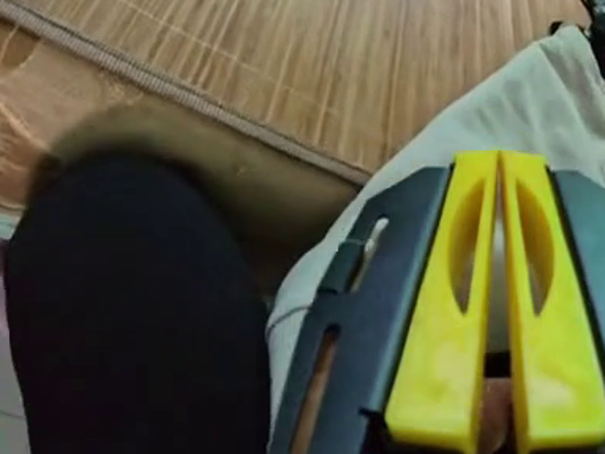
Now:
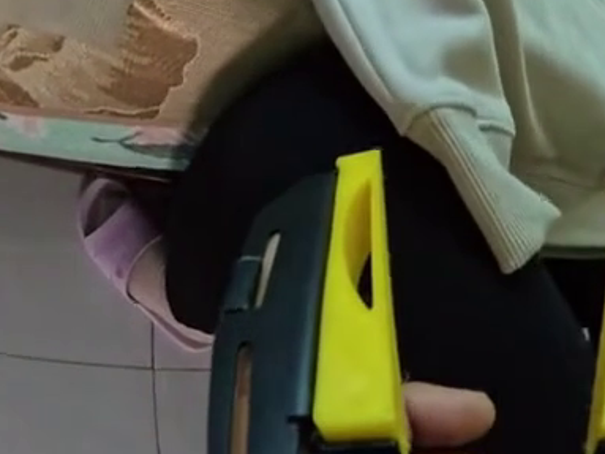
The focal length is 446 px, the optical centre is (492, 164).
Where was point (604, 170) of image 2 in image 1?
hidden
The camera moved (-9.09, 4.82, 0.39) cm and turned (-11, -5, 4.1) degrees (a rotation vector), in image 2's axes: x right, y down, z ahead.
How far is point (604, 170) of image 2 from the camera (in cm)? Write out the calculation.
In image 1: hidden, so can't triangulate
Depth by eye: about 49.2 cm
